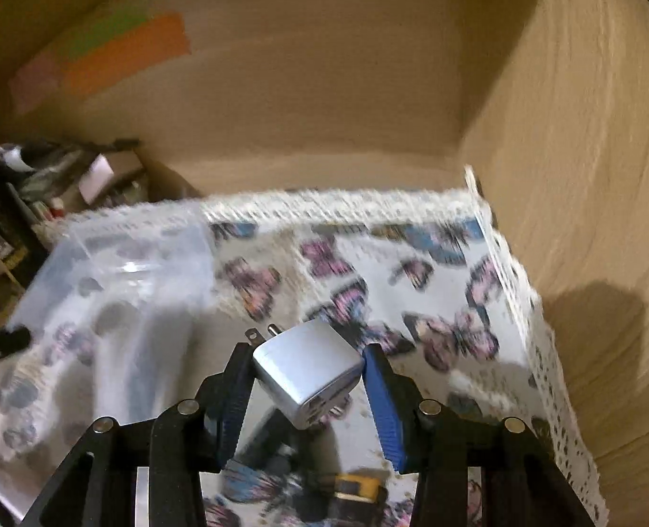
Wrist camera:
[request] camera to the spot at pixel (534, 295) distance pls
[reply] 16.8 cm
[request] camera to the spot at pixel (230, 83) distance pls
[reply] 28.1 cm
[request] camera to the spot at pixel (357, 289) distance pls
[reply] 23.5 cm
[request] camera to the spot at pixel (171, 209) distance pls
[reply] 29.5 cm
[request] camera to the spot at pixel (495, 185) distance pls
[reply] 22.9 cm
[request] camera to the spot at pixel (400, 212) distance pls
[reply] 28.9 cm
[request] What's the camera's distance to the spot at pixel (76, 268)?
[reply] 26.9 cm
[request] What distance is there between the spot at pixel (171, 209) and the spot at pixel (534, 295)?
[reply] 35.4 cm
